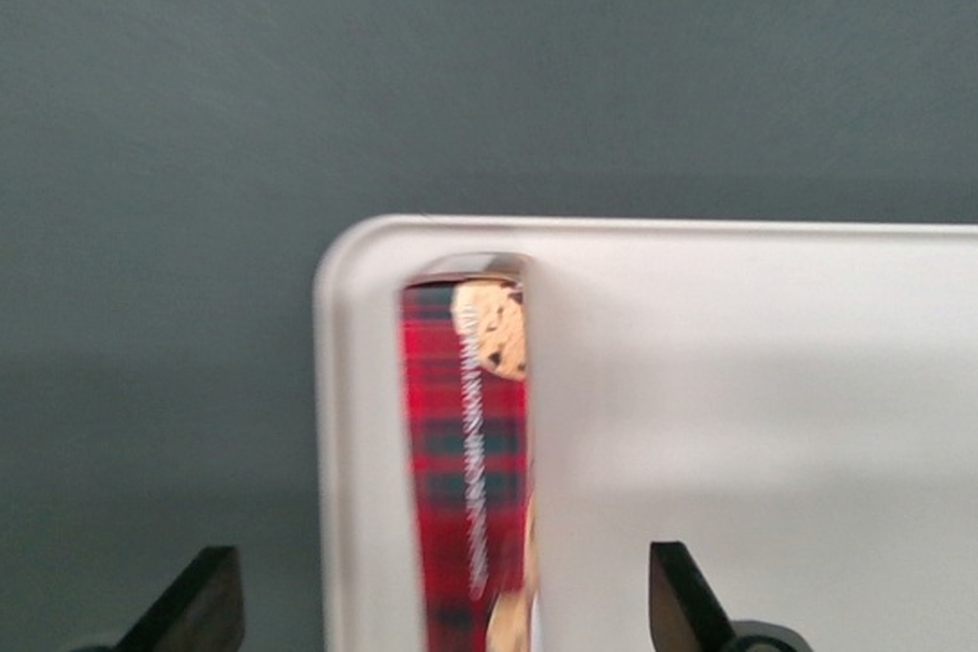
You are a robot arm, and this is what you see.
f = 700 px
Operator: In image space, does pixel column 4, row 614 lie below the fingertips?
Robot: Yep.
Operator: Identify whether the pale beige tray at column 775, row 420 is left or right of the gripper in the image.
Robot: Right.
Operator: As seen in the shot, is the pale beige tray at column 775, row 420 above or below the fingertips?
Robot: Above.
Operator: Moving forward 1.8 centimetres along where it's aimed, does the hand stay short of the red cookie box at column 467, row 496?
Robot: Yep.
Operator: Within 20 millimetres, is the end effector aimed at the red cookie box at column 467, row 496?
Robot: Yep.
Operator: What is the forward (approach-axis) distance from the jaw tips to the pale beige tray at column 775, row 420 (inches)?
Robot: ~4.8 inches.
